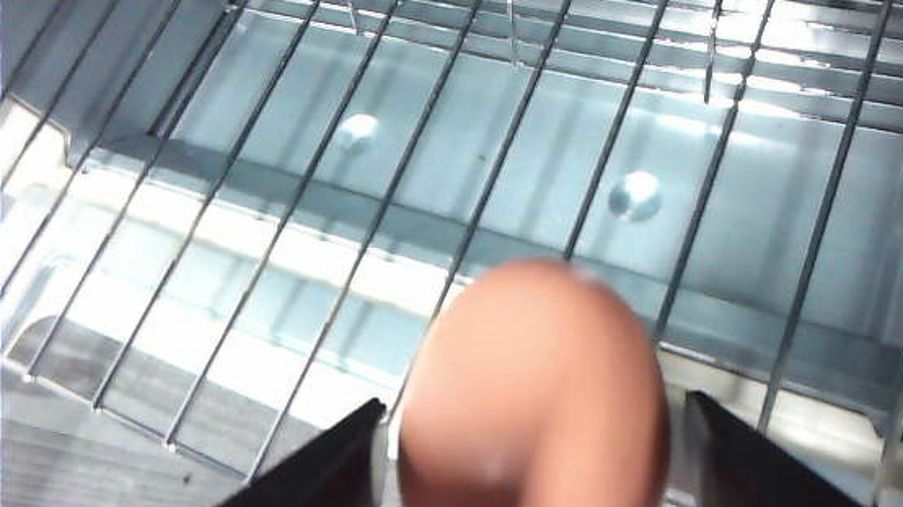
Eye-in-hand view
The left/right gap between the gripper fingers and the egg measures 1mm to the left.
